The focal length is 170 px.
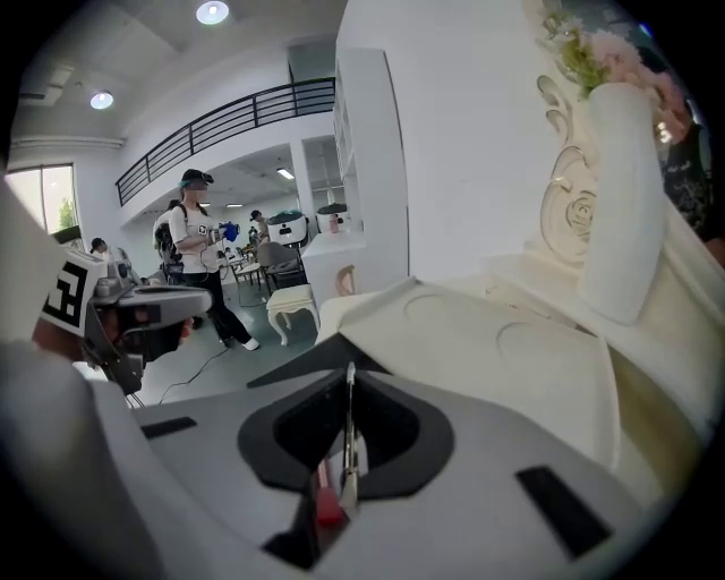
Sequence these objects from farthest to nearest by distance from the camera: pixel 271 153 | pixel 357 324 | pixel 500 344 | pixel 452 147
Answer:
1. pixel 271 153
2. pixel 452 147
3. pixel 357 324
4. pixel 500 344

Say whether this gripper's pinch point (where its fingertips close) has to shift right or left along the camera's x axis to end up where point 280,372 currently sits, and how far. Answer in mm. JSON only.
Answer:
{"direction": "left", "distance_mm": 63}

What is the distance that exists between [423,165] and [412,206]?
217mm

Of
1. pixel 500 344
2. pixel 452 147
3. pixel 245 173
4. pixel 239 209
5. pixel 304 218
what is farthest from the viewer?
pixel 239 209

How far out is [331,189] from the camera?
334.4 cm

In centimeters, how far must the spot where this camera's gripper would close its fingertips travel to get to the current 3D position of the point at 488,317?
15.3

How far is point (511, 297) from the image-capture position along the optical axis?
0.193 m

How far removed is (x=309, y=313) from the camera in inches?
68.33

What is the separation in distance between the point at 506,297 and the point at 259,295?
265.1 centimetres

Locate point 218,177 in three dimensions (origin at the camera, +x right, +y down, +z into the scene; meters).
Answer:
(-2.775, -2.318, 2.545)

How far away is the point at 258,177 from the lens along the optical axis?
3220 mm

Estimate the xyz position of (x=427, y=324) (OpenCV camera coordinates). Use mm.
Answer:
(72, 33, 159)

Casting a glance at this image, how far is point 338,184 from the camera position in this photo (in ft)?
10.915

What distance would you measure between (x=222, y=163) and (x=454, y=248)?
382.3cm

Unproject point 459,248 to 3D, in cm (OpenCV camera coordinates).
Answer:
(33.7, -13.6, 49.1)

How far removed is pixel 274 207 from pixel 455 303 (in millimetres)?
4396

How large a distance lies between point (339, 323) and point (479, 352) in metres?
0.132

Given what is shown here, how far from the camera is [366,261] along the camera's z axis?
92.7 centimetres

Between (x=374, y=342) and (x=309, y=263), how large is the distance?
80.5cm

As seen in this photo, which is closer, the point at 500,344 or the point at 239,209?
the point at 500,344

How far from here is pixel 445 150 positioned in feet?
1.355

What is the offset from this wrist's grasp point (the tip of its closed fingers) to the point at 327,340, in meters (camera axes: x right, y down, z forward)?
(-0.020, -0.002, 0.065)

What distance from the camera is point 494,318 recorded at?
14.4 centimetres

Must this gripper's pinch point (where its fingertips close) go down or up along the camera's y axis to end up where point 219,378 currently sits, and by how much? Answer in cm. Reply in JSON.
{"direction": "down", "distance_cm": 63.6}

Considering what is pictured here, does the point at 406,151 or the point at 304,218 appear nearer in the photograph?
the point at 406,151

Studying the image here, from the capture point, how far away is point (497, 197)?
0.952 ft

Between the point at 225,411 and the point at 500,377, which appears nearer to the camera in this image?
the point at 225,411
